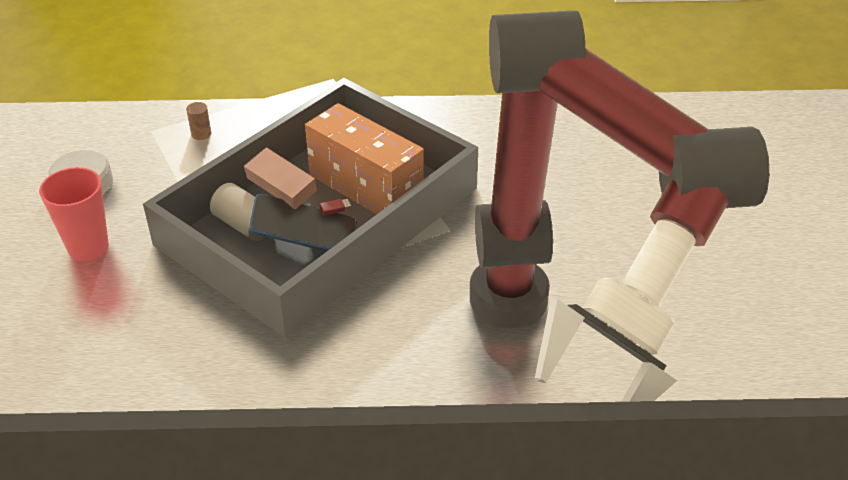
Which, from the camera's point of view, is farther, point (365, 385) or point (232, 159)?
point (232, 159)

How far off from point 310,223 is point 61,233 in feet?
1.063

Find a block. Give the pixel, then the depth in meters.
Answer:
(280, 178), 1.450 meters

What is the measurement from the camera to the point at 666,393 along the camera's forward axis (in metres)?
1.276

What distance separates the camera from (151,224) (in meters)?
1.434

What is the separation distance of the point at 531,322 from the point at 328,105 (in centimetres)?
48.5

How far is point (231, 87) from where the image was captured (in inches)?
113.25

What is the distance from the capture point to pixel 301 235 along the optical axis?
1422 mm

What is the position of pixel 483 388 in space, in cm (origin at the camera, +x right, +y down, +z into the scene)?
(7.1, 17.6, 128.3)

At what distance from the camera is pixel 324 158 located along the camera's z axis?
1522 mm

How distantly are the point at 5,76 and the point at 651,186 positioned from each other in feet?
6.664

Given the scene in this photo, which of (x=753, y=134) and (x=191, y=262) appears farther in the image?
(x=191, y=262)

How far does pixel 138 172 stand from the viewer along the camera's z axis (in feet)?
5.197

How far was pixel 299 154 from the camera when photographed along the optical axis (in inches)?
63.30

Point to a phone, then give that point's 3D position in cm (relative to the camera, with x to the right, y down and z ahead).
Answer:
[299, 223], at (-16.5, -2.2, 143.4)

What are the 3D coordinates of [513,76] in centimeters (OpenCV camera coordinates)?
(8.7, -15.8, 104.6)

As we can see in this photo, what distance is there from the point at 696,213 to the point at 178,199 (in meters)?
0.734

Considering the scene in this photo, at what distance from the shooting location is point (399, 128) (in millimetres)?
1582
